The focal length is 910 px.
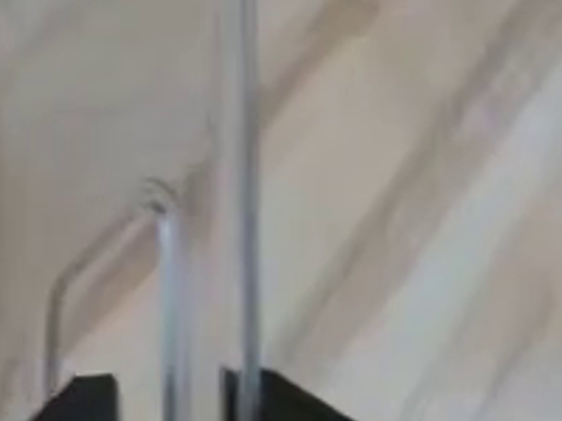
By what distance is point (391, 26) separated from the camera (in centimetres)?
27.7

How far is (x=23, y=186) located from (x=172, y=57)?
53 millimetres

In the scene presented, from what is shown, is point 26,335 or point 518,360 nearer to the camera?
point 26,335

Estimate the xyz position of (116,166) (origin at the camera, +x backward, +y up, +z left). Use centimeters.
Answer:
(-21.5, 1.0, 3.9)

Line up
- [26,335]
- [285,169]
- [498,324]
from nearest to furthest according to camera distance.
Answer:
[26,335]
[285,169]
[498,324]

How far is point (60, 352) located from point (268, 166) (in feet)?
0.25

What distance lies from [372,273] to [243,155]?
0.181 feet

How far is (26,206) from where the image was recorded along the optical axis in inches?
7.83

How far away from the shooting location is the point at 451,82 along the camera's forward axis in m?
0.29

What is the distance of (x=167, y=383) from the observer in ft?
0.72

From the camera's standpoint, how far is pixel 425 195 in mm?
284

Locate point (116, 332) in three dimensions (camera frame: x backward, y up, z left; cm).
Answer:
(-21.2, -2.9, 3.9)

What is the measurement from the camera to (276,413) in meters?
0.09

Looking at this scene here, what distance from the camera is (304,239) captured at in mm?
252

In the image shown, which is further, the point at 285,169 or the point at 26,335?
the point at 285,169

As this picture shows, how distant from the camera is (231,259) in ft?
0.77

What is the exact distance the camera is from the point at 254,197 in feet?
0.79

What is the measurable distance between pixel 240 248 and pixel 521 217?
0.11 meters

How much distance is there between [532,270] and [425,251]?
0.05m

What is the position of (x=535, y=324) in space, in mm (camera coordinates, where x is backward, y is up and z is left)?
(-314, -37, -79)

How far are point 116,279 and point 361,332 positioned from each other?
81mm

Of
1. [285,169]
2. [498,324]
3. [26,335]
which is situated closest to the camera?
[26,335]

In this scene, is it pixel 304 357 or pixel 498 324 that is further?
pixel 498 324
